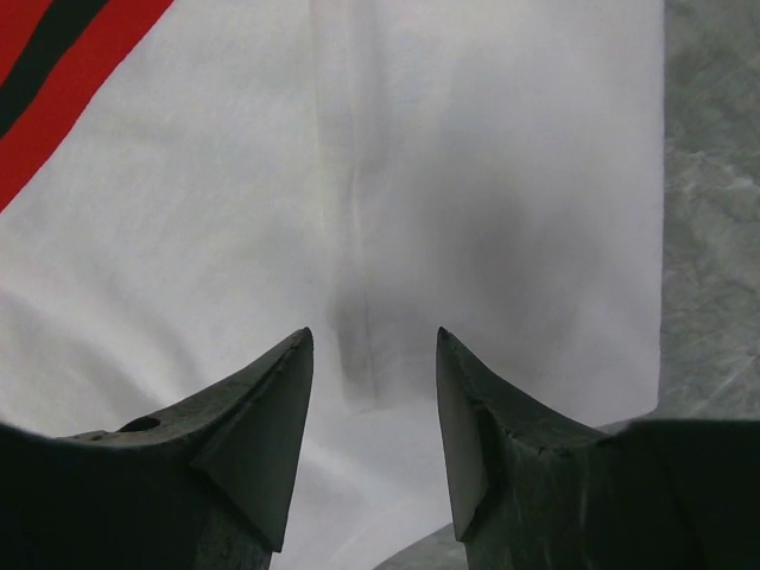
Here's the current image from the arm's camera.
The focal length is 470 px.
The white cloth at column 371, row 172 sits 52mm from the gripper's fingertips.
